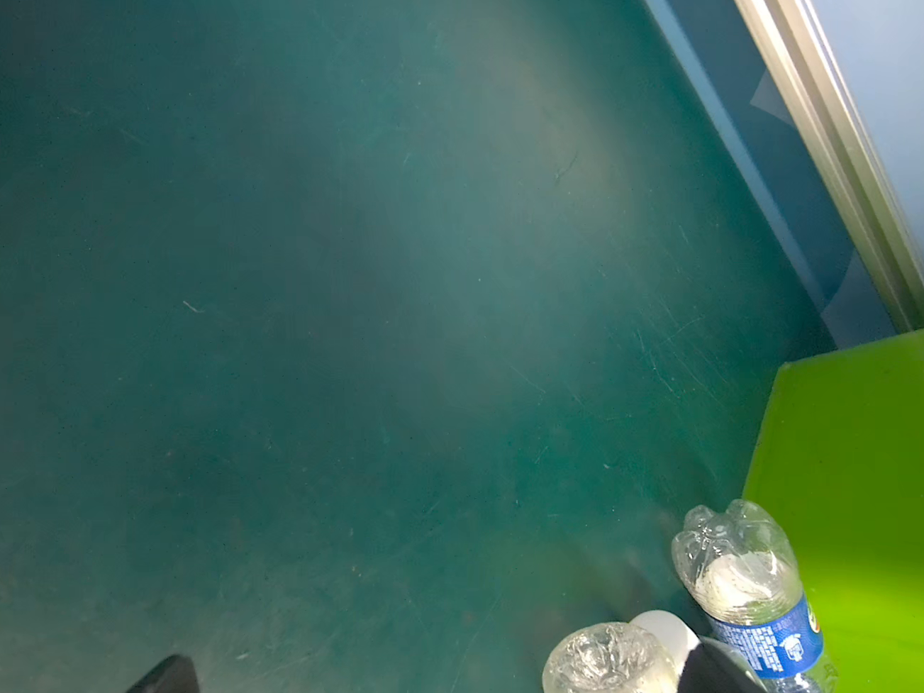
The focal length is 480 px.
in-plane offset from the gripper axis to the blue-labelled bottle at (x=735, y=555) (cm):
right: 17; down: 11
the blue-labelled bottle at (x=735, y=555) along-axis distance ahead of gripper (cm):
13
